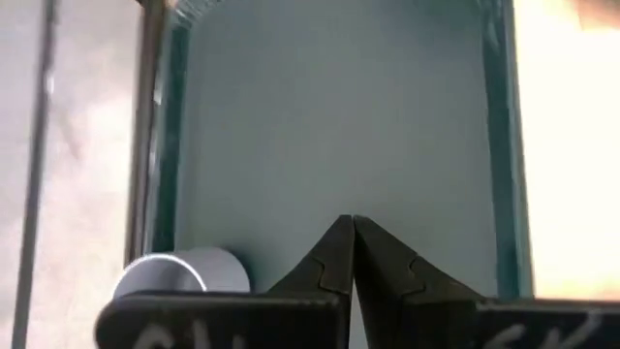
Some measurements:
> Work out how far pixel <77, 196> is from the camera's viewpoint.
Roughly 35.8 cm from the viewpoint.
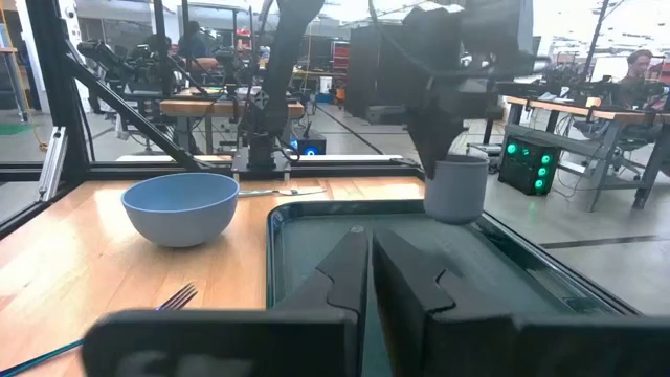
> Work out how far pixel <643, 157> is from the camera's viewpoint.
Roughly 375.1 cm from the viewpoint.
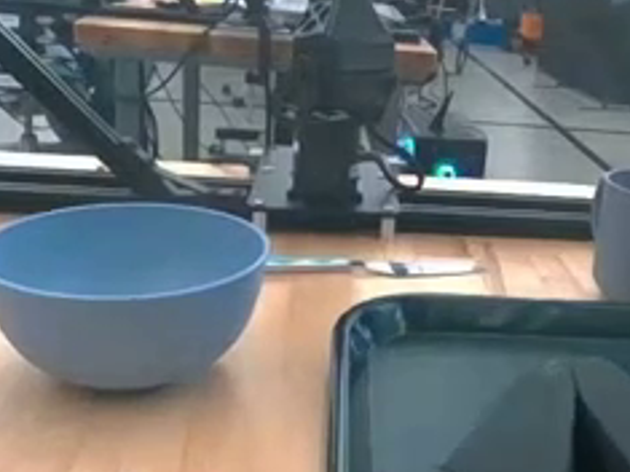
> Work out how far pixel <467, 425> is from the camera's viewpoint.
Roughly 45.2 cm from the viewpoint.
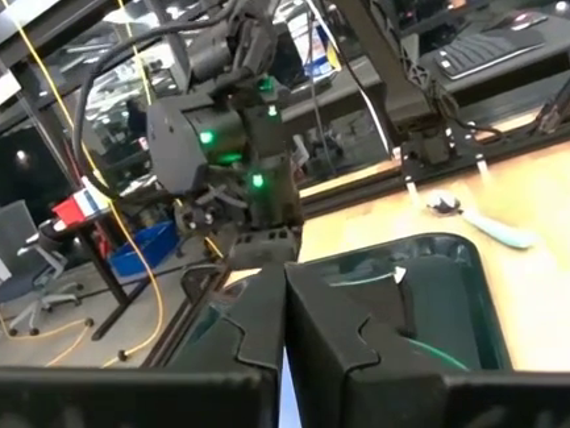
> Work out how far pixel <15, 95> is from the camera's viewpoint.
Roughly 360.1 cm from the viewpoint.
